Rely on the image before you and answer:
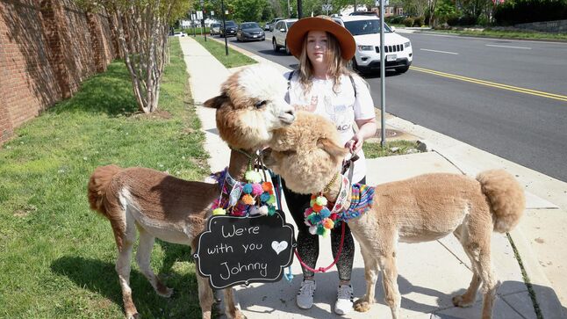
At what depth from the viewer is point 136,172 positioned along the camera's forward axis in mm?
2787

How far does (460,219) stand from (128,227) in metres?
2.24

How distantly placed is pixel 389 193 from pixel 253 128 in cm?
108

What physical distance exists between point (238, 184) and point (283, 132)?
1.55 ft

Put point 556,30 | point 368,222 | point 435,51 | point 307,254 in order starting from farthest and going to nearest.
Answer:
point 556,30 > point 435,51 > point 307,254 > point 368,222

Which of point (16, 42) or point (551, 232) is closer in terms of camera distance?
point (551, 232)

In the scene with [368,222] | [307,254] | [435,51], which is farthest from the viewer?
[435,51]

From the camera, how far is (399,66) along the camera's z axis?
567 inches

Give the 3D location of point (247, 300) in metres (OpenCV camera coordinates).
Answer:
(-0.29, 1.12, 3.14)

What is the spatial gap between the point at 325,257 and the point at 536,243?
79.1 inches

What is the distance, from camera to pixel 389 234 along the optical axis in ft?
8.09

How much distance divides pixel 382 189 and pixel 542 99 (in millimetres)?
8914

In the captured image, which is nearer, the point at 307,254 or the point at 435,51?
the point at 307,254

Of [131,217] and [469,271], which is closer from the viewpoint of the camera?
[131,217]

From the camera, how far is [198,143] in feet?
23.7

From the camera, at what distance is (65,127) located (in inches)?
322

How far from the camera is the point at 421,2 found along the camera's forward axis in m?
48.6

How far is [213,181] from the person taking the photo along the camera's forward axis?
279 cm

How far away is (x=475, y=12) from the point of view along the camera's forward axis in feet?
136

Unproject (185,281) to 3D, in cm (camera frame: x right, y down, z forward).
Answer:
(-84, 105, 341)

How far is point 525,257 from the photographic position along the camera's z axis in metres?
3.43

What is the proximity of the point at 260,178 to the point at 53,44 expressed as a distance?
1082 cm

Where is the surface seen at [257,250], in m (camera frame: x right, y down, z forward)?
(-0.16, 0.57, 2.49)
